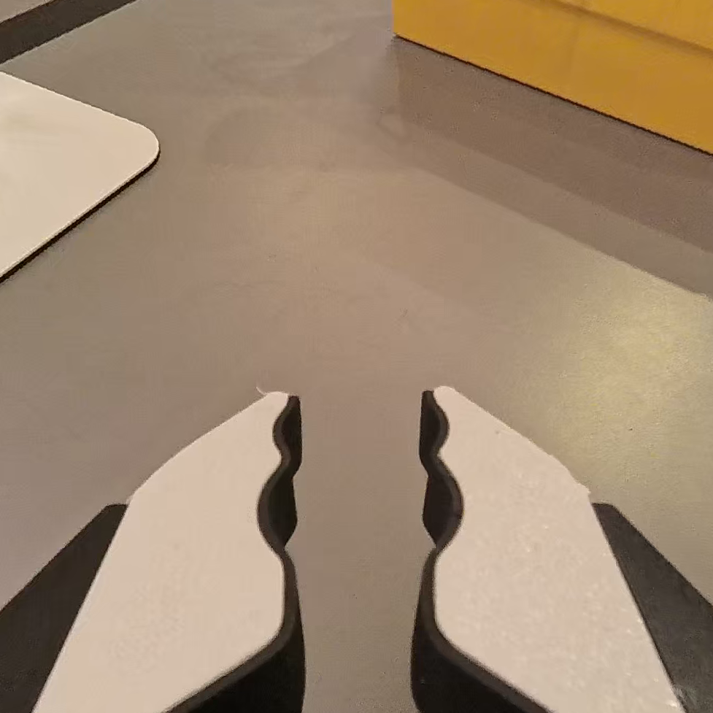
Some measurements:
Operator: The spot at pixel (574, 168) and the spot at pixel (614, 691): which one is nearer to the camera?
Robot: the spot at pixel (614, 691)
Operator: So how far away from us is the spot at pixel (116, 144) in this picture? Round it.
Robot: ~36 cm
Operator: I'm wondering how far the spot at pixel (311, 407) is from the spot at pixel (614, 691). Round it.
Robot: ~19 cm
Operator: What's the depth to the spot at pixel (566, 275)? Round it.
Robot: ~30 cm
